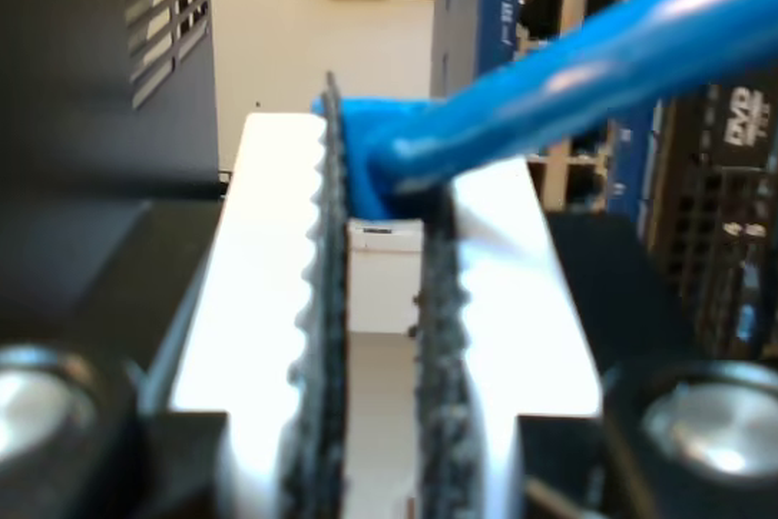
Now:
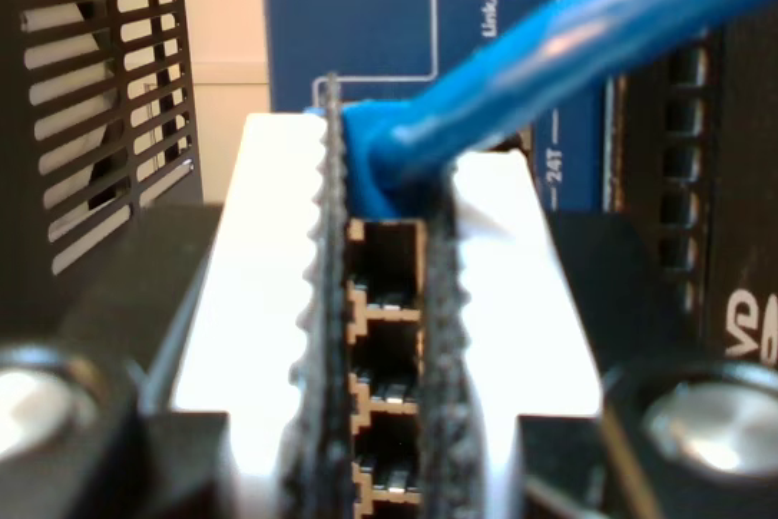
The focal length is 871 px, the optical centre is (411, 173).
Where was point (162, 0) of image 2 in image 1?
out of view
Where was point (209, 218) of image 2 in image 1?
on the gripper
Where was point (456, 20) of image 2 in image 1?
out of view
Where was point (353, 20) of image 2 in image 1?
out of view
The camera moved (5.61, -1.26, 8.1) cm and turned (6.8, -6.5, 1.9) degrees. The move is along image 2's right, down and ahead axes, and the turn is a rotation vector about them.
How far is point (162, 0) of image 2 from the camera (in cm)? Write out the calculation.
In image 1: out of view, so can't triangulate
Depth ≈ 49.3 cm
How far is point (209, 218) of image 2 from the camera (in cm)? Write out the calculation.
In image 1: it moves with the camera, so can't triangulate
Depth ≈ 9.1 cm
